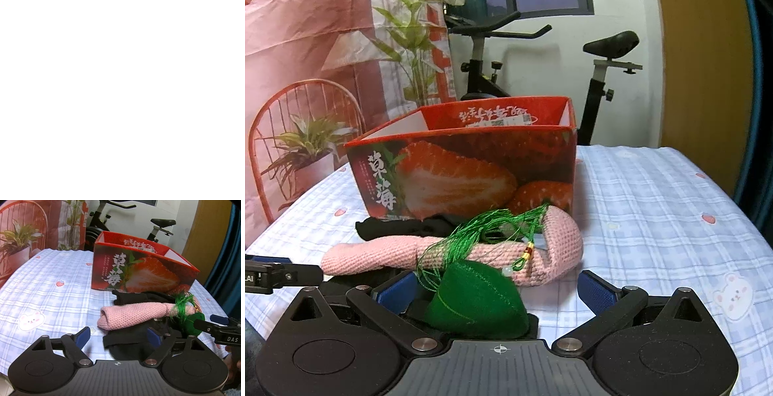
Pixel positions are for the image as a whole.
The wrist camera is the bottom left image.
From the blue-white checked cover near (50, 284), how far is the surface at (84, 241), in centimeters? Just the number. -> 85.0
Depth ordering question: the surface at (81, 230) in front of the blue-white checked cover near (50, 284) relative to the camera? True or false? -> False.
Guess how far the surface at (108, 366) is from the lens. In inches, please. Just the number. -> 2.2
